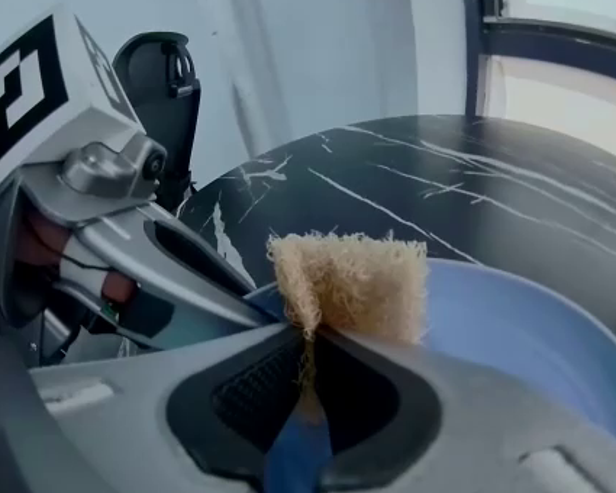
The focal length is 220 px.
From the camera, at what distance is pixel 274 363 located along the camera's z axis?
0.084 m

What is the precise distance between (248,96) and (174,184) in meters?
0.453

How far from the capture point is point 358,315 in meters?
0.108

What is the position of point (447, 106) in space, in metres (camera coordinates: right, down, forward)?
(0.358, -0.346, 0.428)

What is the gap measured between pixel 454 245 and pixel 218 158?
101.6cm

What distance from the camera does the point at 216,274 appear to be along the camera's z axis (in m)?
0.128

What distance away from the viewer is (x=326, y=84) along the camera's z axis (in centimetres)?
60.5

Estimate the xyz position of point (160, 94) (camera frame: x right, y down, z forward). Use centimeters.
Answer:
(-42.3, -40.8, 45.6)

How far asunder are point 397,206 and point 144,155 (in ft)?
0.665

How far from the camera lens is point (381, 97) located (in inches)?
18.11

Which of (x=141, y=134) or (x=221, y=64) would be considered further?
(x=221, y=64)

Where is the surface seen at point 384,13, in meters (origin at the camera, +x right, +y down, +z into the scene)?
(0.164, -0.486, 0.293)

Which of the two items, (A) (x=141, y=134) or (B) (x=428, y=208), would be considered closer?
(A) (x=141, y=134)

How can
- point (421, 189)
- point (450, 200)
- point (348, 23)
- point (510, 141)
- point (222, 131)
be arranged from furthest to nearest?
point (222, 131)
point (348, 23)
point (510, 141)
point (421, 189)
point (450, 200)

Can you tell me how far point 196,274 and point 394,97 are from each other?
0.553 metres

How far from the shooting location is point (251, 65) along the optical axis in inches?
26.17

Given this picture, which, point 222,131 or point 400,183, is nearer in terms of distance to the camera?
point 400,183

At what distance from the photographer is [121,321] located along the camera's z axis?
0.068 m

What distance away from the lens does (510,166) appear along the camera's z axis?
0.650 ft

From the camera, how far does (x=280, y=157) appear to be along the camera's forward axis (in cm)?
36.2

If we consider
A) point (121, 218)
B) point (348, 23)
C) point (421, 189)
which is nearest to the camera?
point (121, 218)

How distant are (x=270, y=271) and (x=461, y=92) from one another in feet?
2.241

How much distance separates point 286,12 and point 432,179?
0.839 meters
